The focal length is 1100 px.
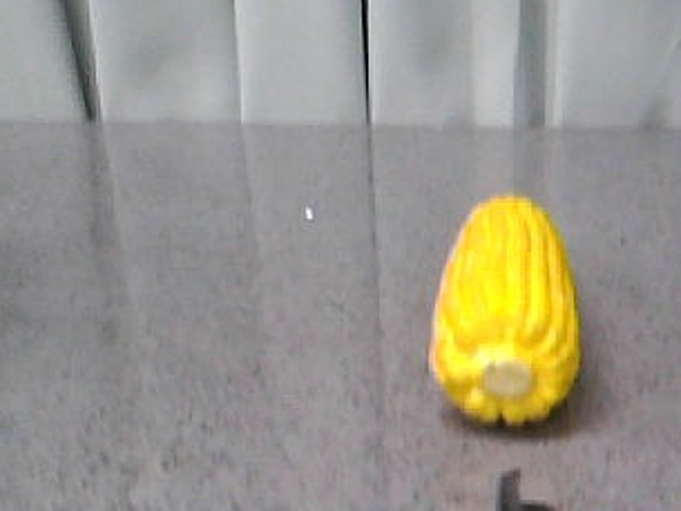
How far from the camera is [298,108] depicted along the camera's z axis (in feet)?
2.60

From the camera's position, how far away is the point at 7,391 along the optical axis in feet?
1.37

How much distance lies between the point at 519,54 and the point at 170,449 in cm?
46.5

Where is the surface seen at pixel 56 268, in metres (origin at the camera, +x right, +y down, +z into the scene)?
(-0.131, 0.007, 0.537)

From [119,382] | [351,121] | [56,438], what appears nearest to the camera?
[56,438]

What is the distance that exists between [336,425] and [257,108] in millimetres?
450

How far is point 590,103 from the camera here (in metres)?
0.76

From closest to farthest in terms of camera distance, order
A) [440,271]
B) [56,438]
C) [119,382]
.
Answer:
1. [56,438]
2. [119,382]
3. [440,271]

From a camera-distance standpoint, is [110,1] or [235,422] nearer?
[235,422]

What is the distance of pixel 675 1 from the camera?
72.1 centimetres

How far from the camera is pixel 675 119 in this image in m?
0.75

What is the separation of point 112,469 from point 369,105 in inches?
18.38

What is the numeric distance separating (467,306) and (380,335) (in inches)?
3.33

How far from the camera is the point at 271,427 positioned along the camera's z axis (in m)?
0.38

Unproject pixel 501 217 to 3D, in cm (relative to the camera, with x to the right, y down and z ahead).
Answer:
(6.6, -1.6, 45.1)

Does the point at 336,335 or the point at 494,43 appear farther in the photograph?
the point at 494,43

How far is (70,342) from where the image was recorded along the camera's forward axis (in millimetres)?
456

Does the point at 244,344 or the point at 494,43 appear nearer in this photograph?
the point at 244,344

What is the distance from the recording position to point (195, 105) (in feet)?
2.64

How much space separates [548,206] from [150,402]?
0.28 m

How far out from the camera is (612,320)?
0.45m

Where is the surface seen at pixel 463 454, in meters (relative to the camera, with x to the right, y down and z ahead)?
(0.040, 0.065, 0.356)

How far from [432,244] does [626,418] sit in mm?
195
